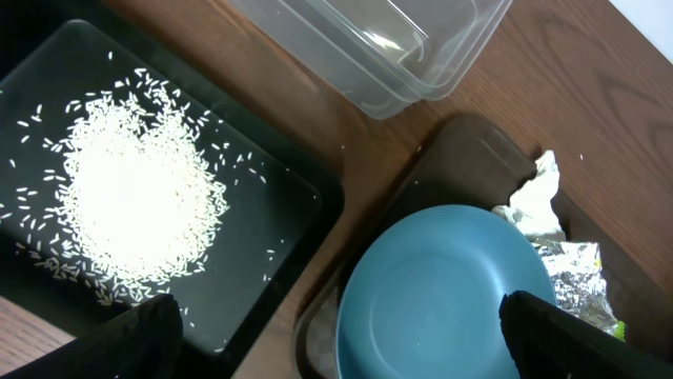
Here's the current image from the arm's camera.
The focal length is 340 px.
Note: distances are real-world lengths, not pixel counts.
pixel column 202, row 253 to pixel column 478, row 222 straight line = 23.6 centimeters.
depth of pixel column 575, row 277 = 31.7 centimeters.
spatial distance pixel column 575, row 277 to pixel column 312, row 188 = 25.9 centimeters.
